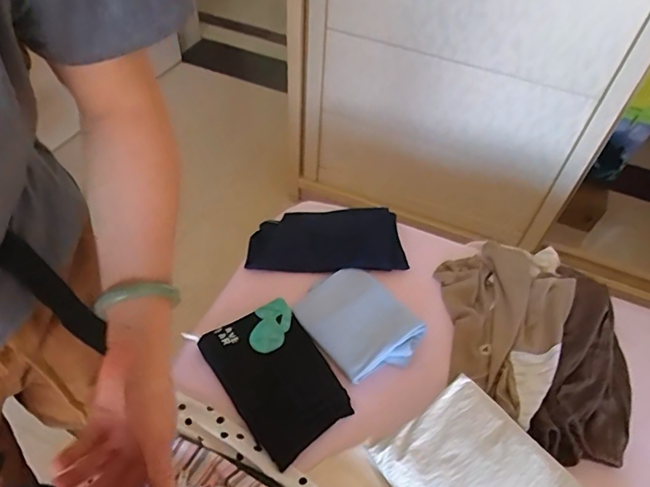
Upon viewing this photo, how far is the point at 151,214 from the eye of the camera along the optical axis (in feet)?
1.303

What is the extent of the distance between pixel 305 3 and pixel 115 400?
3.486ft

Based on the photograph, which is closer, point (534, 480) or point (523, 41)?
point (534, 480)

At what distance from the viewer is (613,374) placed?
829 millimetres

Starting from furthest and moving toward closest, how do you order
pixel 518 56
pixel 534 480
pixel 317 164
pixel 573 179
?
pixel 317 164 → pixel 573 179 → pixel 518 56 → pixel 534 480

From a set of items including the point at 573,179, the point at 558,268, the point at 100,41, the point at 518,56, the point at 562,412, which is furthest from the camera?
the point at 573,179

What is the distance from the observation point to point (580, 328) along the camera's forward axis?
0.862 metres

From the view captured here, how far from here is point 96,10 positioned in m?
0.285

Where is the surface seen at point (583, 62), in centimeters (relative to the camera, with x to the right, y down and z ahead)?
(56.3, -39.4, 104.5)

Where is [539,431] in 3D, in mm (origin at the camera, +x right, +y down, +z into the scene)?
(321, 282, 718)

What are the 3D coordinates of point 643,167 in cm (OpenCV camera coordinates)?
(137.9, -32.9, 207.3)

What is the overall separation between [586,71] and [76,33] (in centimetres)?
108.1

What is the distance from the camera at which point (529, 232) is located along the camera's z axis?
57.05 inches

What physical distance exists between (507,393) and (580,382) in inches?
4.63

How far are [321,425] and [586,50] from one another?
0.943m

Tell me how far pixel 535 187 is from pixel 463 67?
0.399 meters

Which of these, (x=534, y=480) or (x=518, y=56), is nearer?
(x=534, y=480)

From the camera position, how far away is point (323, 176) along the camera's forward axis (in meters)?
1.622

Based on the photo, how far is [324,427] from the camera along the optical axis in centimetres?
75.4

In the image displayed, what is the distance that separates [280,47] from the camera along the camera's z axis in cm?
191.8

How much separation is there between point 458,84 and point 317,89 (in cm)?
38.6

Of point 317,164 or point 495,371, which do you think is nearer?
point 495,371

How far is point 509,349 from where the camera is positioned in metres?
0.829
